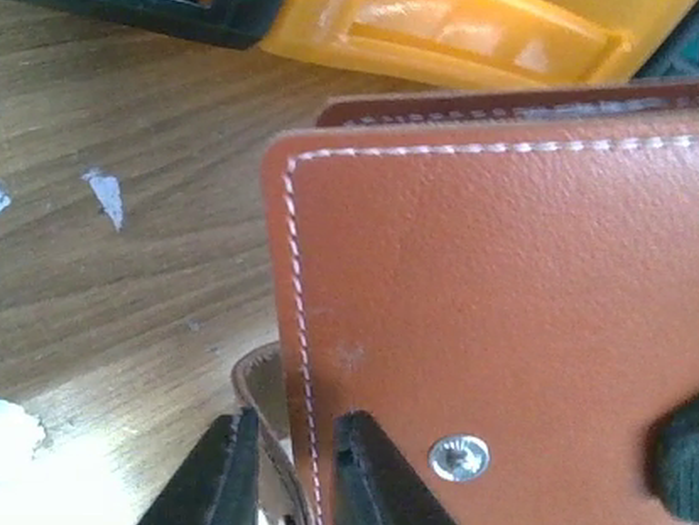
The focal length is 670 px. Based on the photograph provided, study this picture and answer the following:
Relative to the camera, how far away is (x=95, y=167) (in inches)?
5.52

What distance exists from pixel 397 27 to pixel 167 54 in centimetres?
5.4

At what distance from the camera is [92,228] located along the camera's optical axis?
140 millimetres

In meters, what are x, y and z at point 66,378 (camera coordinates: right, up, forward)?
(-0.059, -0.024, 0.136)

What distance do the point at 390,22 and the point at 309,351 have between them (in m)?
0.084

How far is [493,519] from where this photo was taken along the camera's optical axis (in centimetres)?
10.8

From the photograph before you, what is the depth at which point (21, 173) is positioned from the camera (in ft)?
0.427

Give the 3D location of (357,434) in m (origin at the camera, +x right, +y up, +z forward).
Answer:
(0.001, -0.021, 0.084)

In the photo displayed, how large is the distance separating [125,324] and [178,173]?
0.122 feet

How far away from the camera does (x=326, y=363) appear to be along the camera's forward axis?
0.312 feet

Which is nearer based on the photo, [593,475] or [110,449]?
[593,475]

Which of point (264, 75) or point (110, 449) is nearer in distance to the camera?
point (110, 449)

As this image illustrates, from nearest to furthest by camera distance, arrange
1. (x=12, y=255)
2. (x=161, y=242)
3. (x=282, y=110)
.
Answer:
(x=12, y=255) < (x=161, y=242) < (x=282, y=110)

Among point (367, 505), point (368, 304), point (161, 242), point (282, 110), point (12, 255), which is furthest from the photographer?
point (282, 110)

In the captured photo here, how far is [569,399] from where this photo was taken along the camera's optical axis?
0.099m

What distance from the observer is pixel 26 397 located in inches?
5.13

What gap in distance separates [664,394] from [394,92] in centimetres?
12.6

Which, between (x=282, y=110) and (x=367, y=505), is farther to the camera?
(x=282, y=110)

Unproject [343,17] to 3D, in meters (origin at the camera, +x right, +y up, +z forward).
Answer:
(-0.001, 0.051, 0.136)

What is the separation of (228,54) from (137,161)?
0.124 feet

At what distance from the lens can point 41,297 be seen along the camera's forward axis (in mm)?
132

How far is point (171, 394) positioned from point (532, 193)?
0.099m

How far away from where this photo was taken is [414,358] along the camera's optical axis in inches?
3.75
